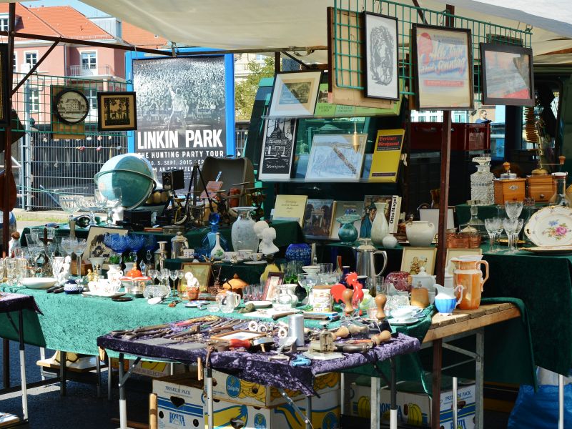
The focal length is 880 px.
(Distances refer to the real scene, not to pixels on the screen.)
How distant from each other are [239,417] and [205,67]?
785 centimetres

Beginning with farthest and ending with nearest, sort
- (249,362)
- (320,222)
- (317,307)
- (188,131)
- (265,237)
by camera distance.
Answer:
(188,131) → (320,222) → (265,237) → (317,307) → (249,362)

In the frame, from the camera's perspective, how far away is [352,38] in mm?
3982

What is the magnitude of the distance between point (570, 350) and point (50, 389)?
3.91 metres

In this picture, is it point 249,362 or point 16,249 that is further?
point 16,249

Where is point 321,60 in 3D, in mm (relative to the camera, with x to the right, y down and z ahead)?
(386, -1680, 9545)

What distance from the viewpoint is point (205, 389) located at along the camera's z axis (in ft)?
12.2

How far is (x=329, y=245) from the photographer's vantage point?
18.9ft

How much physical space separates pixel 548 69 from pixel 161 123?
673 cm

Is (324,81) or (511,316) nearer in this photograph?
(511,316)

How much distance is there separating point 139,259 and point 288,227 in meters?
1.29

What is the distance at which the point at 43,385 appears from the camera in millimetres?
6457

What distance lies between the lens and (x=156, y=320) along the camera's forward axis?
479 cm

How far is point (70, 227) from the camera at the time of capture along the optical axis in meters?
6.69

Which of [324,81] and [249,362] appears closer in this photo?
[249,362]

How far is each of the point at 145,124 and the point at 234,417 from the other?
852 centimetres

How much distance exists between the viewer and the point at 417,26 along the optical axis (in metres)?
4.25

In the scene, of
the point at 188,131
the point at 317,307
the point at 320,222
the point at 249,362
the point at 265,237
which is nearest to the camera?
the point at 249,362

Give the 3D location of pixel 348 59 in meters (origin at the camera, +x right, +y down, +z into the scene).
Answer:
(0.28, -0.70, 3.96)

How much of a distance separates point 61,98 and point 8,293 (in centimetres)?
333

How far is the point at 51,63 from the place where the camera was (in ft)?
160

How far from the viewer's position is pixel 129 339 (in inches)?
154

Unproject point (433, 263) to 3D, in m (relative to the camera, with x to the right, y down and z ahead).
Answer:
(0.86, 0.29, 5.12)
